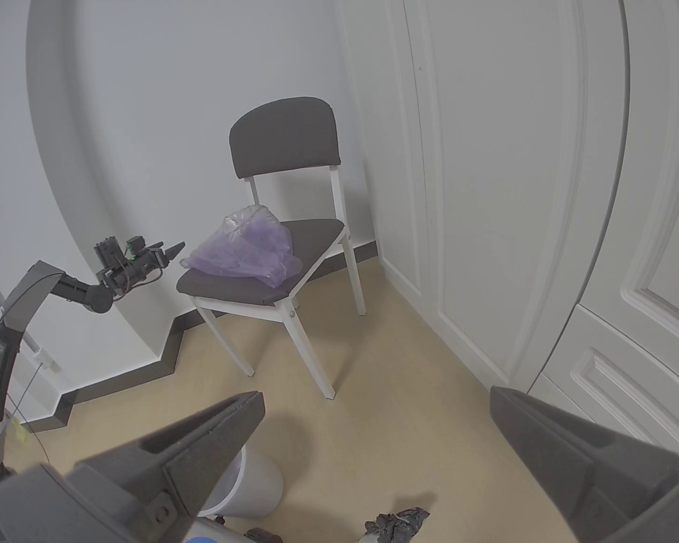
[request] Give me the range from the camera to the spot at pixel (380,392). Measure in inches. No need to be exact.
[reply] Around 27 in.
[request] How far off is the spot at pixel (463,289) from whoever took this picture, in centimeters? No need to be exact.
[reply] Looks like 54 cm.
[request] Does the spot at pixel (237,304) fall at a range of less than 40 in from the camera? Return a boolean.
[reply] True
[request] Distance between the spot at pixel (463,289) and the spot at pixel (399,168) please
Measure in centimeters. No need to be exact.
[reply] approx 37 cm
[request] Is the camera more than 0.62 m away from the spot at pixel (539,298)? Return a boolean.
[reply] False
